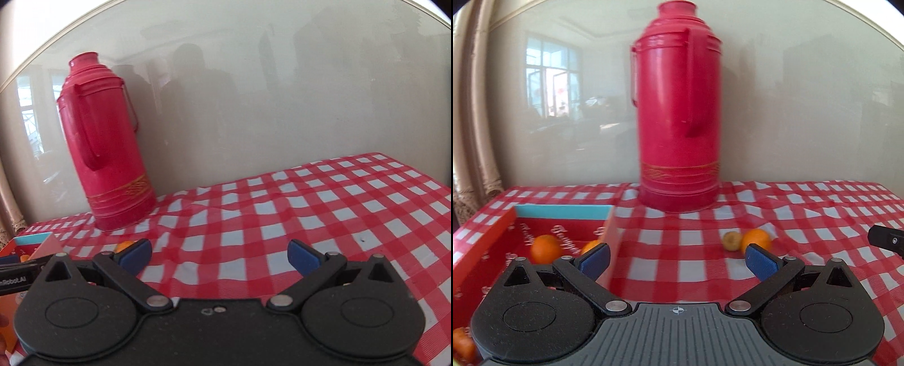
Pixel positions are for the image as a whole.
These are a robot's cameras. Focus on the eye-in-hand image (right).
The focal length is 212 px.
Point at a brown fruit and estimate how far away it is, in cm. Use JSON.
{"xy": [730, 239], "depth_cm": 25.2}
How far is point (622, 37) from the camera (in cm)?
36.2
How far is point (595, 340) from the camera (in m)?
0.043
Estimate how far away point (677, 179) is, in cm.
33.1
